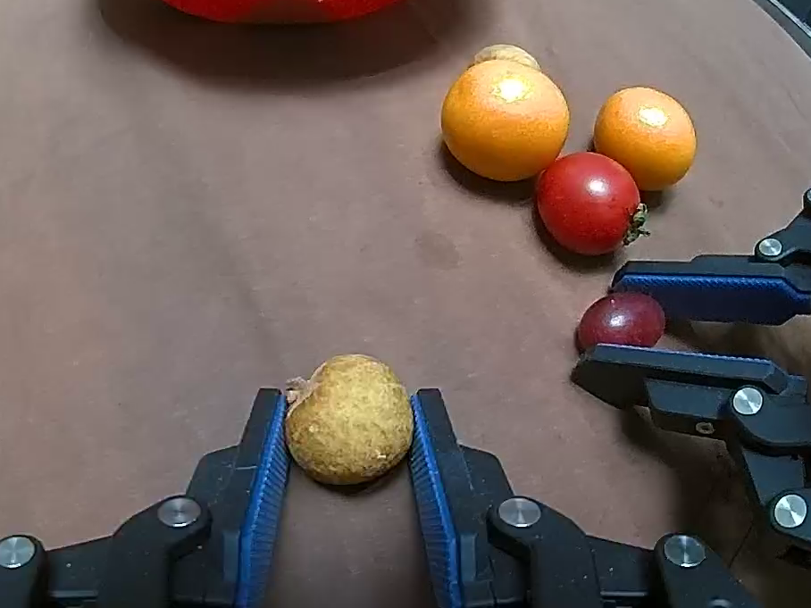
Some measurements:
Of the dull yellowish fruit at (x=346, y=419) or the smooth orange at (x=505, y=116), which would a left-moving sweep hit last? the dull yellowish fruit
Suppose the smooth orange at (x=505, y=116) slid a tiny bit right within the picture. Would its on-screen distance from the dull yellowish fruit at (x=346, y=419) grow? yes
